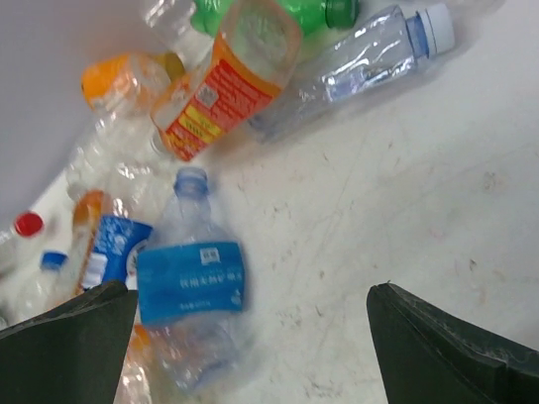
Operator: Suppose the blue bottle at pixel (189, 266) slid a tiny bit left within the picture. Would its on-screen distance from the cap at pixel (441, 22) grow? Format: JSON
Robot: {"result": "yes"}
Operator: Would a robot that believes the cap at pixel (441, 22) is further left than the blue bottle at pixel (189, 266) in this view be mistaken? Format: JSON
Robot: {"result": "yes"}
